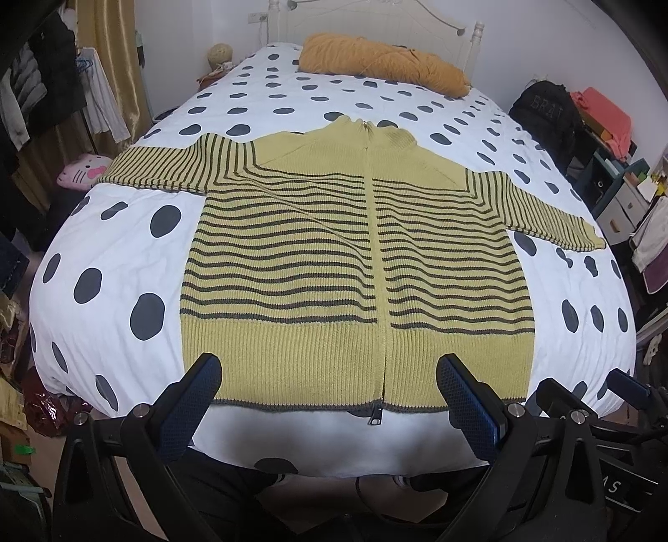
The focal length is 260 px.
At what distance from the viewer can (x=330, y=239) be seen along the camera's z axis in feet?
1.088

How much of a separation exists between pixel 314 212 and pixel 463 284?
0.231m

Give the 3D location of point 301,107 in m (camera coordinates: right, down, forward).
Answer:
(-0.082, -0.485, 0.605)

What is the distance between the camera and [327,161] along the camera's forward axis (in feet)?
1.441

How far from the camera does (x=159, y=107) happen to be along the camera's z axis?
1.327 m

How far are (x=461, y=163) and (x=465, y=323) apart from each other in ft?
1.400

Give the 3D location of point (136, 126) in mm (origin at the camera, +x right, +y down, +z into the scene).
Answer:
(-1380, -1094, 1183)

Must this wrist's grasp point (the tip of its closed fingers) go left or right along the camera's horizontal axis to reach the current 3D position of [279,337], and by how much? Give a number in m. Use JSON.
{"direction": "left", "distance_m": 0.053}

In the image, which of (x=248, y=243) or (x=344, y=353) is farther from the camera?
(x=248, y=243)

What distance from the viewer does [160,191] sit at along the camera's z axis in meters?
0.381

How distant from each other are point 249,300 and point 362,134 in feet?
1.475

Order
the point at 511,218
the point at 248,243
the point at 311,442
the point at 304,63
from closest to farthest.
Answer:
1. the point at 311,442
2. the point at 248,243
3. the point at 511,218
4. the point at 304,63

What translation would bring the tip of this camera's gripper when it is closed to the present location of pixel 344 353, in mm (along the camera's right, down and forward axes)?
(14, 40, 121)

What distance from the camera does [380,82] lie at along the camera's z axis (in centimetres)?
84.3

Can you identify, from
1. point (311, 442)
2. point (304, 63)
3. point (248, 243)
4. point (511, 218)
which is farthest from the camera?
point (304, 63)

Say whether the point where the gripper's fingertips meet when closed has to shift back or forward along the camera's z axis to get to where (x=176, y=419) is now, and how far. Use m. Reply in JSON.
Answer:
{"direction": "back", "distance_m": 0.064}

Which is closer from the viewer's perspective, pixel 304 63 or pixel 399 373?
pixel 399 373

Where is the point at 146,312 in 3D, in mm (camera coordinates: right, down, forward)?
(-235, 42, 265)

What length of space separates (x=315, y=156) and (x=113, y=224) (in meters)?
0.398

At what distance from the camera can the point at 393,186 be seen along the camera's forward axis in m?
0.415

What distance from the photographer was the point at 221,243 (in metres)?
0.314

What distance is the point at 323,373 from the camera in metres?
0.242

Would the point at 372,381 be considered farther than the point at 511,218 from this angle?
No

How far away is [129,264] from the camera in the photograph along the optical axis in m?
0.296

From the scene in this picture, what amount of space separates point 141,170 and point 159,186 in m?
0.110

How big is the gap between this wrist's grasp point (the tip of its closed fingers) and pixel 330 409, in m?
0.142

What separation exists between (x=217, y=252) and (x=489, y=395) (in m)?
0.317
